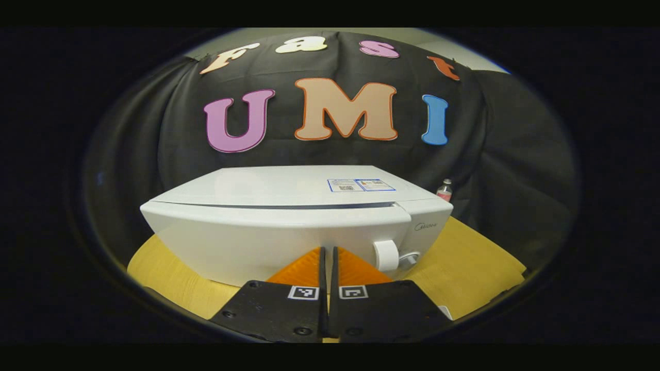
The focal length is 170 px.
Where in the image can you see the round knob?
[410, 260]

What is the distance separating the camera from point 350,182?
241 mm

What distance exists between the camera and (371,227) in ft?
0.451

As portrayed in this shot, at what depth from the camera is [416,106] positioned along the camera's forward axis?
0.487 meters

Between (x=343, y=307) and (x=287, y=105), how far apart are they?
0.586 meters

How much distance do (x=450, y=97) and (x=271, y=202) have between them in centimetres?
77.6

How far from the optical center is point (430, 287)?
24.1 cm

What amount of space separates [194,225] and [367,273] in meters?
0.164

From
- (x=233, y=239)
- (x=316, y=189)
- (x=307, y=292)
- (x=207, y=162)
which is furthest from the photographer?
(x=207, y=162)

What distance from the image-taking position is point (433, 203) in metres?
0.170

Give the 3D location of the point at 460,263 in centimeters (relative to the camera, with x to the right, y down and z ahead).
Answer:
(34.1, 22.1, 28.9)

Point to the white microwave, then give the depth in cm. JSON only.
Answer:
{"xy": [289, 226], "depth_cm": 12.7}

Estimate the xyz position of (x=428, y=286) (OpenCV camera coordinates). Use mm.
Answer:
(208, 235, 247)

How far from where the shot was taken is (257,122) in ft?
1.573

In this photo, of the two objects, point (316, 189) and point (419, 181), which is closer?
point (316, 189)

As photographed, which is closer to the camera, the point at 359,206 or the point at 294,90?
the point at 359,206

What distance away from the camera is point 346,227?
13.3 centimetres

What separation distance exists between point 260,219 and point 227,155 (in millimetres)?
534

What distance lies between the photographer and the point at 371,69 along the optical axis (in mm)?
444
